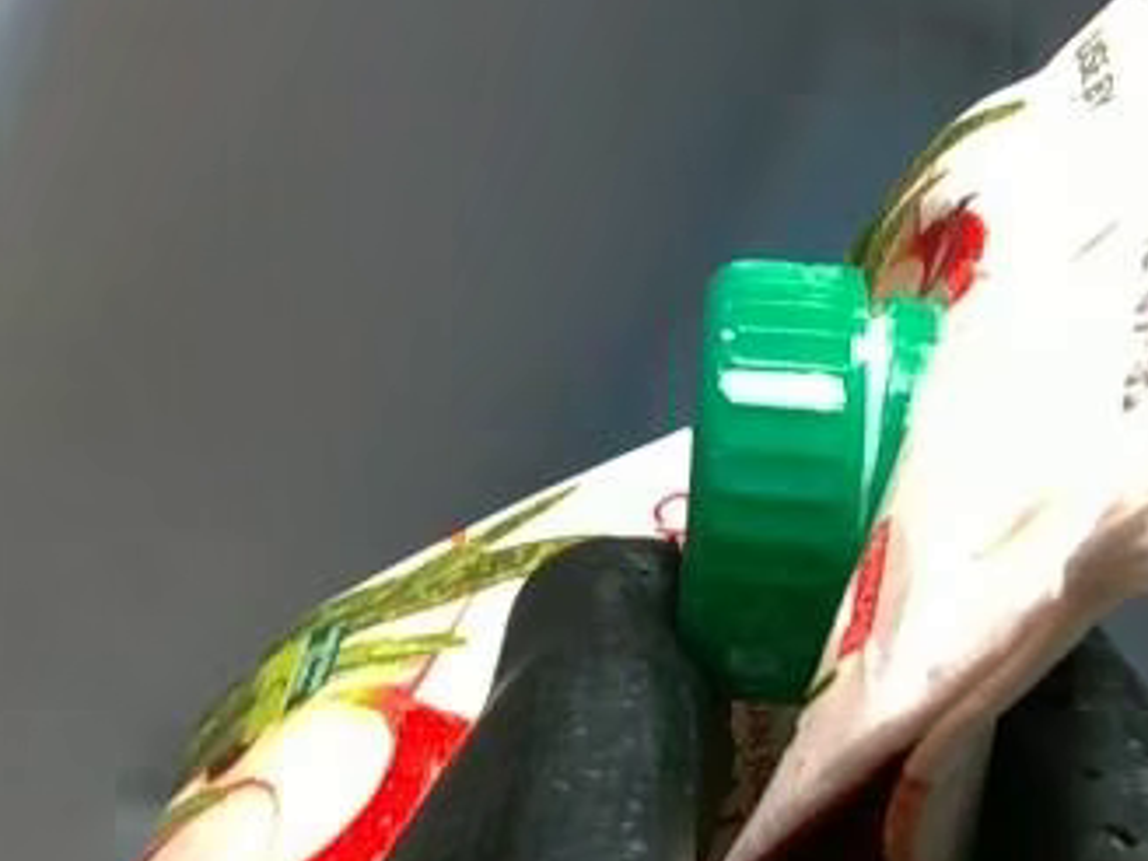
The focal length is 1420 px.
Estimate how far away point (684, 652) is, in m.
0.081
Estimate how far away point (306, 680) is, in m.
0.114
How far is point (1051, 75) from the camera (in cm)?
9.0
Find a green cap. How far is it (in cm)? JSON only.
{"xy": [810, 372], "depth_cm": 7.8}
